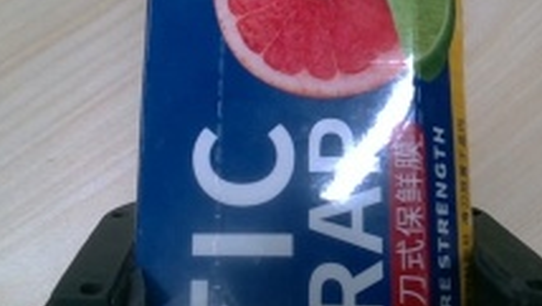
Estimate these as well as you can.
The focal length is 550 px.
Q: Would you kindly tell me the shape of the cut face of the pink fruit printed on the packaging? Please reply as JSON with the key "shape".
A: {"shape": "round"}
Q: If you measured from the camera, would pixel (431, 264) or pixel (492, 142) be closer? Format: JSON
A: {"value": "pixel (431, 264)"}
Q: What is the Euclidean distance between pixel (62, 1) and the plastic wrap box seen at (297, 281) in centimeters? Format: JSON
A: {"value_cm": 17.3}
Q: The plastic wrap box seen at (297, 281) nearer to the lens than pixel (535, 188)? Format: JSON
A: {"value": true}
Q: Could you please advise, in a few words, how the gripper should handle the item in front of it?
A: Grip its sides gently, without crushing it.
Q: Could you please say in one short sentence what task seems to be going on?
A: The gripper seems to be picking up or placing a packaged item on a light wood-grain surface.
